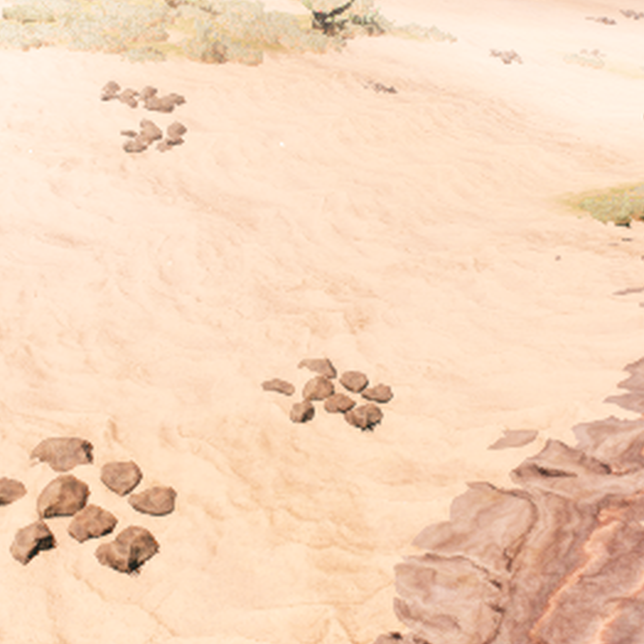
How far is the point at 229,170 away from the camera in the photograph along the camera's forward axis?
6.25 m

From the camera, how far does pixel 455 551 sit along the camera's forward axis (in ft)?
9.11

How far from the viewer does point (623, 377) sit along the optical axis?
11.5ft

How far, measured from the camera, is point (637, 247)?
16.1ft

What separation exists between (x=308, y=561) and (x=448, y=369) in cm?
130

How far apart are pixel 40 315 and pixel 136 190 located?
1.78 meters

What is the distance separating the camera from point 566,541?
8.63 ft

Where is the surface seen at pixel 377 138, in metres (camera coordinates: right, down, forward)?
(0.54, -1.79, 7.41)

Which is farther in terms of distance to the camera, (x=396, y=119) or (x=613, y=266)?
(x=396, y=119)

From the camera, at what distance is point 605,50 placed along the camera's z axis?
1336 cm

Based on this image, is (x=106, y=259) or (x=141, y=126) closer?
(x=106, y=259)

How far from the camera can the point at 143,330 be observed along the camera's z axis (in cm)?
415

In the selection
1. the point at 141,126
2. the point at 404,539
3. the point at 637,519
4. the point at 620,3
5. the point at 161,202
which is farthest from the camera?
the point at 620,3

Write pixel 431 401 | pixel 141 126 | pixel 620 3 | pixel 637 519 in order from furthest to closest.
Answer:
pixel 620 3
pixel 141 126
pixel 431 401
pixel 637 519

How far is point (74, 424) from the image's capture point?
3.52 metres

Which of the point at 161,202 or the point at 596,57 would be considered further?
the point at 596,57

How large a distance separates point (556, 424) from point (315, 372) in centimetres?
114

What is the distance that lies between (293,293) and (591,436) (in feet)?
6.59

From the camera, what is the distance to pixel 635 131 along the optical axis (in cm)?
827

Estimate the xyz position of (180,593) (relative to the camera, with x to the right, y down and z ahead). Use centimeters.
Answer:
(-47, 89, 276)

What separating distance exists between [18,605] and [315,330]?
2.01 metres

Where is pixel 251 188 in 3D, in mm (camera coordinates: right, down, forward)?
(-534, -1053, 5984)

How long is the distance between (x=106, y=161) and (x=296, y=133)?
6.25 feet
